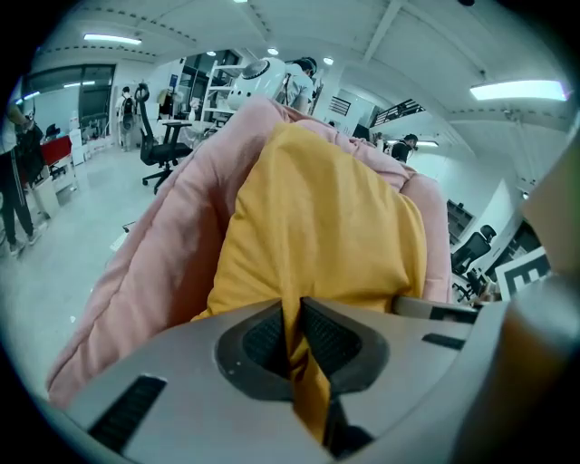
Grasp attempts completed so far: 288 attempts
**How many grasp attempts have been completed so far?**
288 attempts

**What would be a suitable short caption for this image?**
Gripper pinching fabric in a workspace

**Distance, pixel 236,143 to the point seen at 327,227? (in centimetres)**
approx. 23.1cm

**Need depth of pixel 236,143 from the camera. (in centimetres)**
approx. 22.0cm

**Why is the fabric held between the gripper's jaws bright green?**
The fabric held between the jaws is not green; it is yellow.

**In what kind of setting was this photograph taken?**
It was taken in a large indoor workspace with a pale floor, office chairs and ceiling lights.

